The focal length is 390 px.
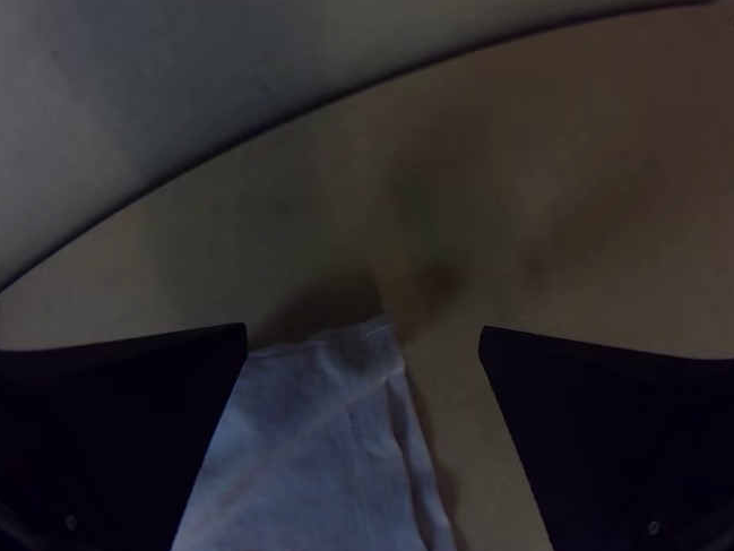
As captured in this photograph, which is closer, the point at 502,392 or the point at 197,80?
the point at 502,392

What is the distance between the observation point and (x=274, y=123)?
7.12 inches

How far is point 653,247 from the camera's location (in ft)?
0.401

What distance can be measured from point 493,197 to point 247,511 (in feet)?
0.557

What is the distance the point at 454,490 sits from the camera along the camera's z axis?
0.424 feet

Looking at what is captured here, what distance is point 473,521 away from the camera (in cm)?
12.5

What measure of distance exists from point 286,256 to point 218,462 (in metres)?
0.097

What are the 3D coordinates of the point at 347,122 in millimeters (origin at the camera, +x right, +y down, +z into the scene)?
(-8, -66, 159)

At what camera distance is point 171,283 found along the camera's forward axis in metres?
0.170

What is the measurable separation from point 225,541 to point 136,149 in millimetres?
200

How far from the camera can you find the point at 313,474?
0.142 metres

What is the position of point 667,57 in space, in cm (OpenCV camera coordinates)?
(15.0, -10.3, 12.5)

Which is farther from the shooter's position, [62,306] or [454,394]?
[62,306]

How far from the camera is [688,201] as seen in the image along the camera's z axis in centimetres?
11.9

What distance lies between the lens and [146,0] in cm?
9.3

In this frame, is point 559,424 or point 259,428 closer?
point 559,424

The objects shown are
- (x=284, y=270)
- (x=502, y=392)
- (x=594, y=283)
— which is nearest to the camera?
(x=502, y=392)

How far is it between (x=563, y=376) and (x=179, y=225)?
6.79 inches

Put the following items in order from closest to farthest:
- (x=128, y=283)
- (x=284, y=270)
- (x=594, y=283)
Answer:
(x=594, y=283) < (x=284, y=270) < (x=128, y=283)

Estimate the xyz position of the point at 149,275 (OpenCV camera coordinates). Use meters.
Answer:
(-0.108, 0.002, 0.174)

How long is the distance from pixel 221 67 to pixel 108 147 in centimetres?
7.7

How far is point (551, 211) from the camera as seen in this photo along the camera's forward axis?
0.134 meters

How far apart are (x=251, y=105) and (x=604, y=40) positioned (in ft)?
0.576
